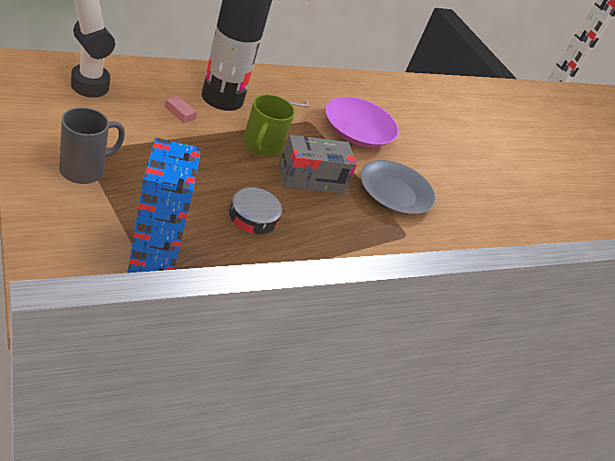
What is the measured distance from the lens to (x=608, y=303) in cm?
57.1

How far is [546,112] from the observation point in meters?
1.734

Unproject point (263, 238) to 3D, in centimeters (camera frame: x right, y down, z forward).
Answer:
(-7.4, 1.3, 109.2)

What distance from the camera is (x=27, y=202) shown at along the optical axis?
0.993 metres

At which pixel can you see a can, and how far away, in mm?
(255, 210), 1081 mm

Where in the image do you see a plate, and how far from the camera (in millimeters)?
(397,187), 1300 millimeters

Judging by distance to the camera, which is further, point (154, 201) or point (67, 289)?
point (154, 201)

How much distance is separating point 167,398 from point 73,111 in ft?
2.345

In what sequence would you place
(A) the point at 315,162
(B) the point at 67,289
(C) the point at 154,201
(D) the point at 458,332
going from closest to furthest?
(B) the point at 67,289
(D) the point at 458,332
(C) the point at 154,201
(A) the point at 315,162

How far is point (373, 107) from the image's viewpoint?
1.435 m

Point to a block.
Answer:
(180, 109)

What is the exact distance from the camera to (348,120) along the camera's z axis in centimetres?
142.0

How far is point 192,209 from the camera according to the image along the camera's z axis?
1091mm

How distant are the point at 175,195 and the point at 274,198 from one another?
0.291 metres

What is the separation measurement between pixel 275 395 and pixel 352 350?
0.067 meters

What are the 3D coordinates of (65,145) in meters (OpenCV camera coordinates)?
(-0.376, -0.132, 1.011)

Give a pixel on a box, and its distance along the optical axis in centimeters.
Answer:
(317, 164), 117.4 centimeters

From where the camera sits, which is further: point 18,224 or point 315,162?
point 315,162

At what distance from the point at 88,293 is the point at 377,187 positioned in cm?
97.4

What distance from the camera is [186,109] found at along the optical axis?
4.100 feet

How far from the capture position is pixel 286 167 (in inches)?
47.11
